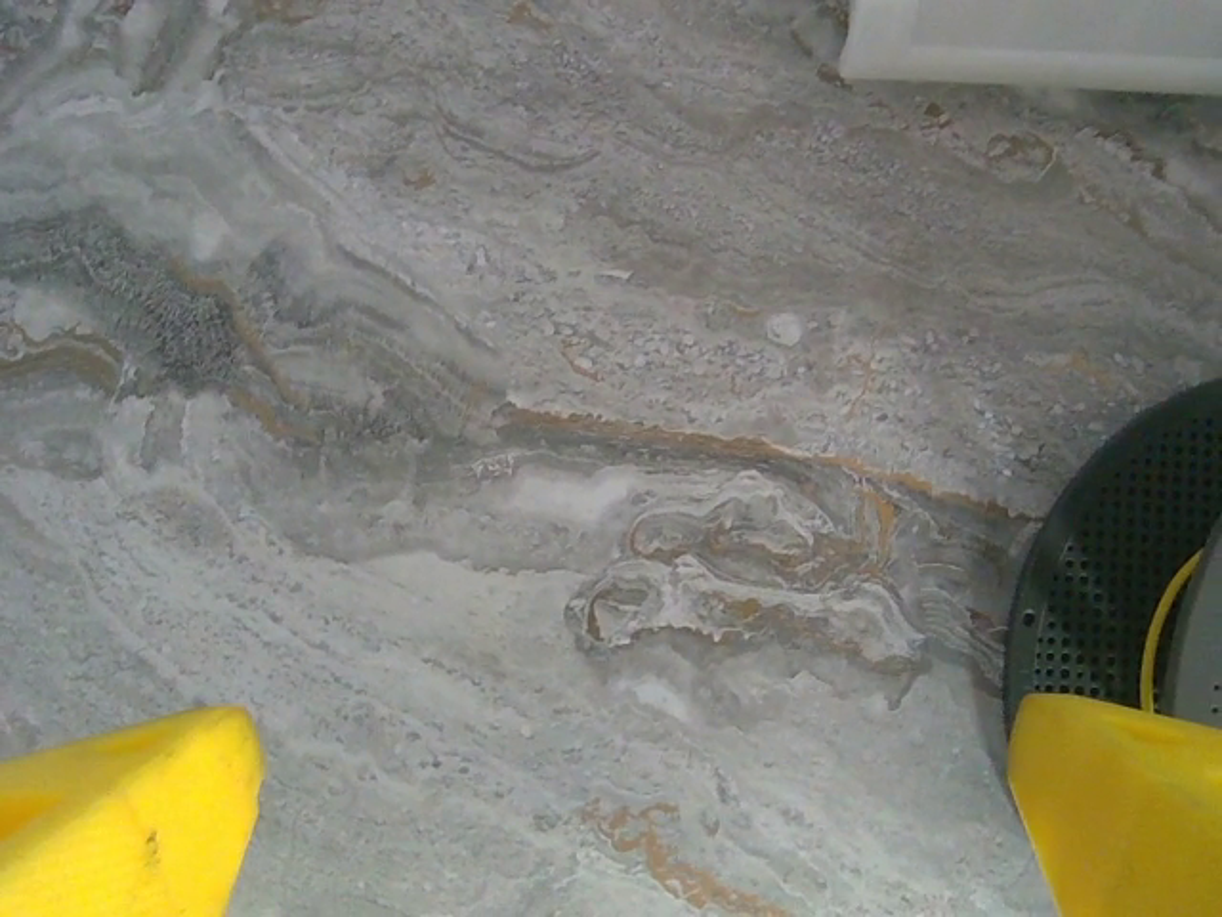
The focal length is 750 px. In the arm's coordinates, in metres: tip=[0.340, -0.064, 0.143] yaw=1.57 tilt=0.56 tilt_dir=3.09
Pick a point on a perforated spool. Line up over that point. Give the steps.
Perforated spool: pixel (1135, 514)
Where the gripper would land: (617, 630)
Offset right in the image ≈ 0.154 m
Offset up in the image ≈ 0.033 m
Image right, in the arm's axes = (cos(yaw), sin(yaw)) = (cos(1.57), sin(1.57)) = (0.001, 1.000)
Image up, in the arm's axes = (-sin(yaw), cos(yaw)) = (-1.000, 0.001)
Move = offset right × image right + offset up × image up = 0.154 × (0.001, 1.000) + 0.033 × (-1.000, 0.001) = (-0.033, 0.154) m
New position = tip + move = (0.340, -0.064) + (-0.033, 0.154) = (0.307, 0.090) m
Length of the move = √((-0.033)² + 0.154²) = 0.157 m
Lined up before moving (within 0.02 m)? 0.157 ≥ 0.02, so no
